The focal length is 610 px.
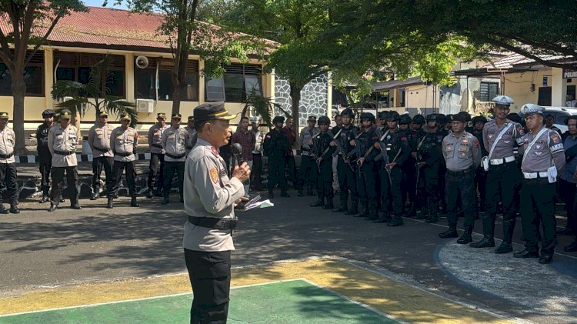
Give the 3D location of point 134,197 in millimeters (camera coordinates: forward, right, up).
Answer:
(13375, -3379, -775)

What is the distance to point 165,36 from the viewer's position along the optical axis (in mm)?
24234

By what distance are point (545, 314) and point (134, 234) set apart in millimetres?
6590

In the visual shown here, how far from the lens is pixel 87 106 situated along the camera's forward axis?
17734 mm

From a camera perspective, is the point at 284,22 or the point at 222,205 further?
the point at 284,22

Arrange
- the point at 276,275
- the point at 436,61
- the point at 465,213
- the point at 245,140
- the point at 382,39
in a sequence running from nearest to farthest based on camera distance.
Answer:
the point at 276,275, the point at 465,213, the point at 382,39, the point at 245,140, the point at 436,61

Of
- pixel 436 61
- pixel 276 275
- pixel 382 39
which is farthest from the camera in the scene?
pixel 436 61

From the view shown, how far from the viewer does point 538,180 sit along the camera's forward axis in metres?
8.39

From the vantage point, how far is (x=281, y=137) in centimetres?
1552

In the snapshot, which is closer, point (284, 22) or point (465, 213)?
point (465, 213)

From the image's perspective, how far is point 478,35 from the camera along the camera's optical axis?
11117mm

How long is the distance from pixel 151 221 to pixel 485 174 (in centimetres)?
659

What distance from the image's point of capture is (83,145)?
18203mm

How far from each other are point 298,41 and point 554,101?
40.4 ft

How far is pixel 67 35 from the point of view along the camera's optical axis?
71.8 feet

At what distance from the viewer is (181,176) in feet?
45.6

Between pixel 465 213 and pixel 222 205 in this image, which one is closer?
pixel 222 205

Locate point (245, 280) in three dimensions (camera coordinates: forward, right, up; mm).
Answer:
(7215, -504, -1400)

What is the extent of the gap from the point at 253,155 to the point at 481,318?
10570 millimetres

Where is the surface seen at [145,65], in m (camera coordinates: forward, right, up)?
(23.97, -5.63, 3.81)

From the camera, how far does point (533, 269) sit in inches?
320

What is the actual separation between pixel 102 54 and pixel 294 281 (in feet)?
60.4

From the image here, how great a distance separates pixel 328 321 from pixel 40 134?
9.72 meters
